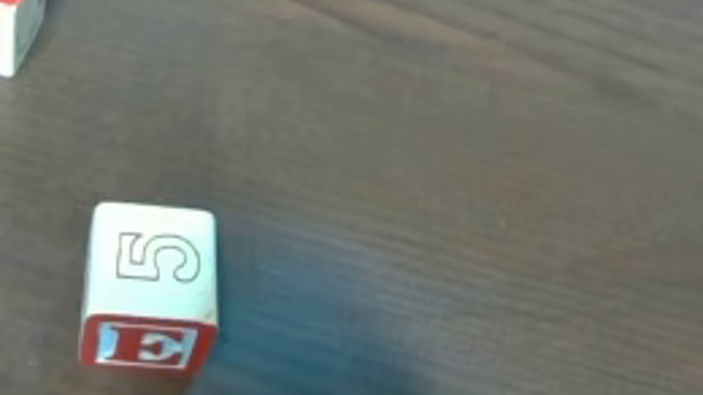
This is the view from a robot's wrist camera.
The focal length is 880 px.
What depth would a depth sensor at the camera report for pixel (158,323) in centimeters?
I'd say 19.4 centimetres.
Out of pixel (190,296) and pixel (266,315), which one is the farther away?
Looks like pixel (266,315).
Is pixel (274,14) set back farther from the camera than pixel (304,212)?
yes
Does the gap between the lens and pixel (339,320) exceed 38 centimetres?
no
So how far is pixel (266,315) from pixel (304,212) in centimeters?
Somewhere around 3.7 centimetres.
